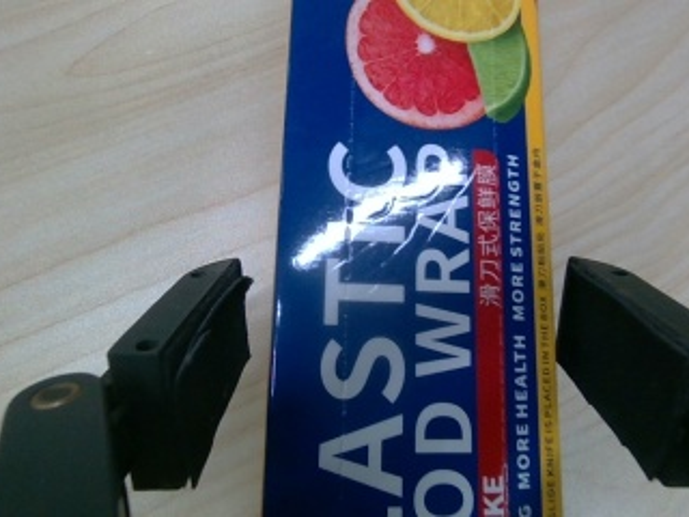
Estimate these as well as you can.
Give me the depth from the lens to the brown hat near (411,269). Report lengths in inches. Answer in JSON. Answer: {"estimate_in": null}
